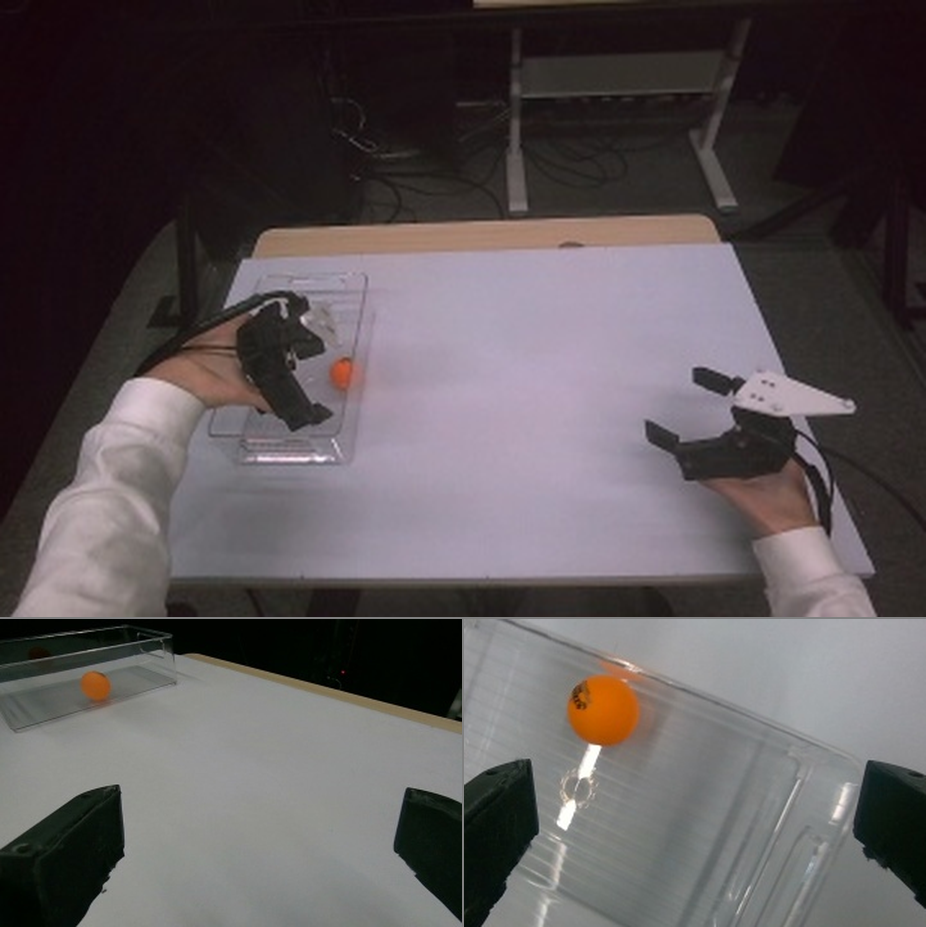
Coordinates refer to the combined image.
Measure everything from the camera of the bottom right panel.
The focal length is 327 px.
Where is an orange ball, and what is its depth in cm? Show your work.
Location: (602, 709)
Edge pixels: (570, 702), (638, 719)
Size in the image = sqrt((638 - 570)**2 + (719 - 702)**2) = 70 px
True size ~ 3.8 cm
Depth = focal length * true size / size in the image = 327 * 3.8 / 70 = 17.8 cm
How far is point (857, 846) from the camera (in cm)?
19.2
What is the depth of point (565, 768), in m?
0.223
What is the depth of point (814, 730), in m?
0.193
